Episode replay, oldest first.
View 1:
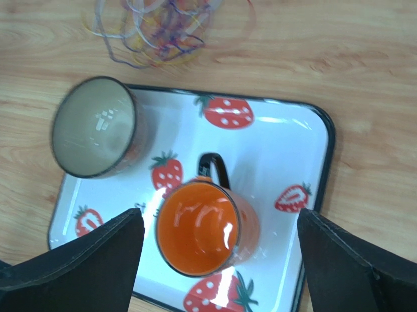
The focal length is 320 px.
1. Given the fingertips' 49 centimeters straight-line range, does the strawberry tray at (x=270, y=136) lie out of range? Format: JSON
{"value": false}
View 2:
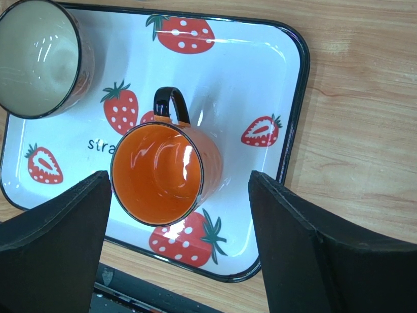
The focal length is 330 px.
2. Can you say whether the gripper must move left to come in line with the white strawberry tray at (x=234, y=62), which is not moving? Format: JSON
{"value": false}
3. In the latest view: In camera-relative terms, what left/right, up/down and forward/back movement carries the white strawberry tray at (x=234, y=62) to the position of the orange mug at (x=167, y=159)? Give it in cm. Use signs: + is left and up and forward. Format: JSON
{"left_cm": 7.1, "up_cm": -10.1, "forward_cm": 0.6}
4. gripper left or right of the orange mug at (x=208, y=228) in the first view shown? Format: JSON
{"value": "right"}
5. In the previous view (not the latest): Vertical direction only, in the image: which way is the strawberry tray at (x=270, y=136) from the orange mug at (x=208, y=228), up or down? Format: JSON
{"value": "up"}
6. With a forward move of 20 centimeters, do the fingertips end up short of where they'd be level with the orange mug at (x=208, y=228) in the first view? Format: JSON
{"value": false}
